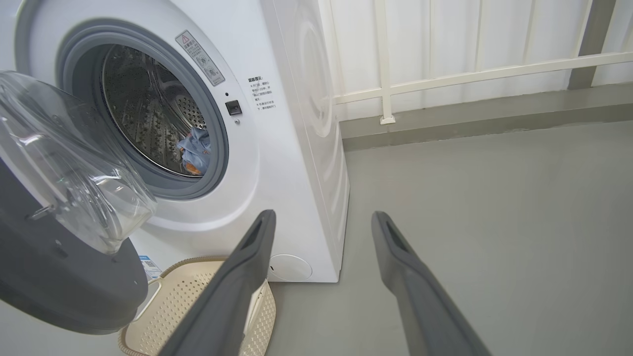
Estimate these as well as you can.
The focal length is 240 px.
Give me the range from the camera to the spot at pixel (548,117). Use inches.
33.9 inches.
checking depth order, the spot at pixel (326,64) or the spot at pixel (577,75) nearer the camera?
The spot at pixel (326,64).
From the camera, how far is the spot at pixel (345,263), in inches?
23.3 inches.
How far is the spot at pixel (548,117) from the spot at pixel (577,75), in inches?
9.9 inches.
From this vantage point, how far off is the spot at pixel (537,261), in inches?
18.9 inches.
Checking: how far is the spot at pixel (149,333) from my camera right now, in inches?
18.8 inches.
